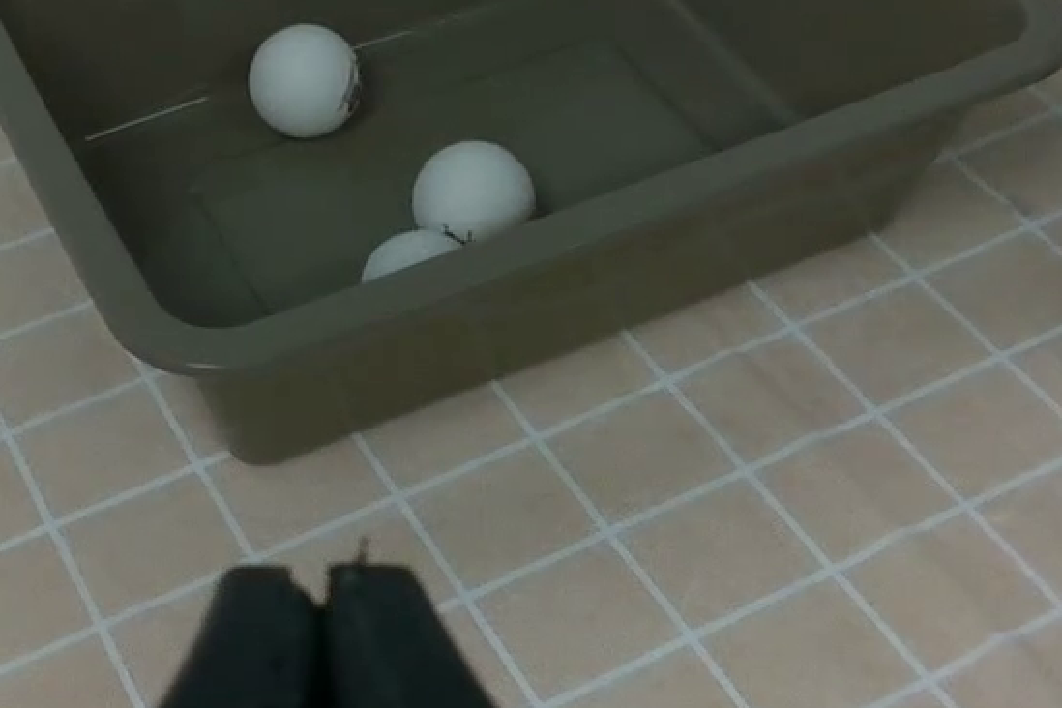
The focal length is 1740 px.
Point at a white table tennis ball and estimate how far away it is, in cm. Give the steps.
Location: (304, 70)
Endpoints: (265, 41), (345, 120)
Apparent size = √((345 - 265)² + (120 - 41)²) = 112 px
Real size ≈ 3.9 cm
Depth = focal length · real size / apparent size = 1740 · 3.9 / 112 = 60.6 cm
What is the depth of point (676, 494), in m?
0.518
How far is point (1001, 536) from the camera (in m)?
0.502
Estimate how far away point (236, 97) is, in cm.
64.8
